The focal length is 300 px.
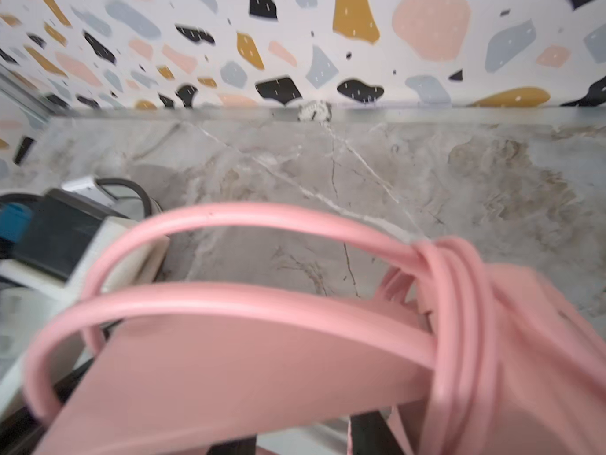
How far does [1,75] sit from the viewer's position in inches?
20.63

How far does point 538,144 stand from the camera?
229mm

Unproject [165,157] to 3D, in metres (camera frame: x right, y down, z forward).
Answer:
(-0.178, -0.083, 0.388)

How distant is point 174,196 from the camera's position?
1.149 ft

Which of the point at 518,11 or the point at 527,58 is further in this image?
the point at 527,58

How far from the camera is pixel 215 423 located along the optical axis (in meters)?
0.060

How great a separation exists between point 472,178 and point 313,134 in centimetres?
15.7

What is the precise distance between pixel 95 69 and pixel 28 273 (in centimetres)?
45.3

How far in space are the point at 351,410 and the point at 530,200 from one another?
0.224 metres

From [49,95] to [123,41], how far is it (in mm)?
324

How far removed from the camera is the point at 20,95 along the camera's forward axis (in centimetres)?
55.3

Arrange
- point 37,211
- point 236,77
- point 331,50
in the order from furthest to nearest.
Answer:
point 236,77 → point 331,50 → point 37,211

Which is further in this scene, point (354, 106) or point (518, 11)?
point (354, 106)

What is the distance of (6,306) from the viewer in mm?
124

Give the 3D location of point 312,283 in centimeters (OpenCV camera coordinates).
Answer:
(0.8, 4.4, 24.7)

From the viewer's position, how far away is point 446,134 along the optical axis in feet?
0.850

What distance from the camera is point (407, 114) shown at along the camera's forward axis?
11.43 inches
